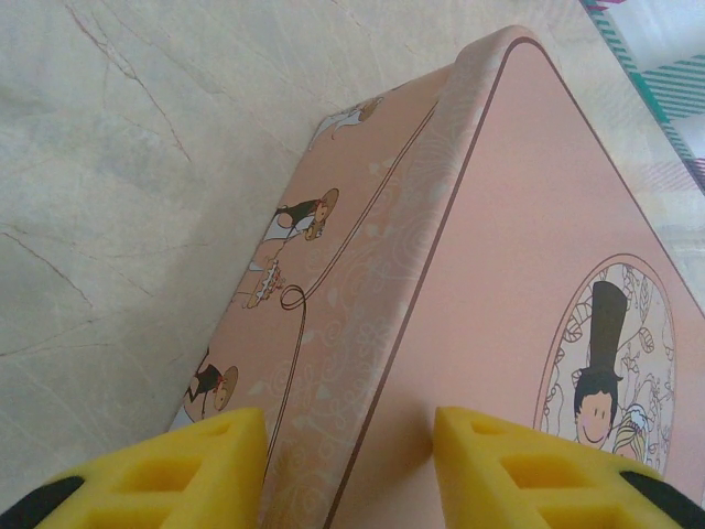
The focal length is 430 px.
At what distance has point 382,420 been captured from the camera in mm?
87

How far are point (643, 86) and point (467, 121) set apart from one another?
42.7 centimetres

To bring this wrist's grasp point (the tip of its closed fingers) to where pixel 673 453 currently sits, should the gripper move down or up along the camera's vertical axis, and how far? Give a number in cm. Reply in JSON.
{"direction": "down", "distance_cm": 5.0}

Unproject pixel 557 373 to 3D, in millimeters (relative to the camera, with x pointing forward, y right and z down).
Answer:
(130, 64, 32)

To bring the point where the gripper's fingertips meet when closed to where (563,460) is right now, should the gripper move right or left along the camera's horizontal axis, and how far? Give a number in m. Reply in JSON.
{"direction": "right", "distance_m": 0.034}

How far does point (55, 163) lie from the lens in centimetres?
12.4

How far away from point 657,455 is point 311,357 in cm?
17.3

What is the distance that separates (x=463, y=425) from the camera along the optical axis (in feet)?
0.257

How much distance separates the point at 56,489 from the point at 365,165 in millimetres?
106

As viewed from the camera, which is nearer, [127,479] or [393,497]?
[127,479]

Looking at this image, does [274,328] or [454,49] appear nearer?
[274,328]

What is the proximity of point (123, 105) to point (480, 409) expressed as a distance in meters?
0.137

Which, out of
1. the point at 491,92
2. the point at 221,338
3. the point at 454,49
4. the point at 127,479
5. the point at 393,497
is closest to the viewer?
the point at 127,479

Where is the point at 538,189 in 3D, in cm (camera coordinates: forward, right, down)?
(12.1, 5.4, -2.2)

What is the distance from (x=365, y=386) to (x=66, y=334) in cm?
9.5

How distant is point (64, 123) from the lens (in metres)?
0.125

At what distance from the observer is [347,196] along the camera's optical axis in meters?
0.130

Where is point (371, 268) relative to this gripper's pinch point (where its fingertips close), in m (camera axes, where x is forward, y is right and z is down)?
(0.011, 0.005, -0.035)

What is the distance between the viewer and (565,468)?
0.067 metres

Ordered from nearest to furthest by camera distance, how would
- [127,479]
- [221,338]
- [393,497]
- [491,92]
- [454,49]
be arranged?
[127,479]
[393,497]
[491,92]
[221,338]
[454,49]

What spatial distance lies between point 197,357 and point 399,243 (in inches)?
3.51

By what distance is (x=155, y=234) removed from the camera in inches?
5.55

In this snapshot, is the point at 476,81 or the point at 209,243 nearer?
the point at 476,81

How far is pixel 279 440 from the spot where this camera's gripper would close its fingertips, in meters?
0.016

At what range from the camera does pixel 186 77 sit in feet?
0.476

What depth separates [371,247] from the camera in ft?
0.354

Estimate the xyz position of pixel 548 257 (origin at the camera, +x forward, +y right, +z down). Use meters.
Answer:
(0.125, 0.058, -0.002)
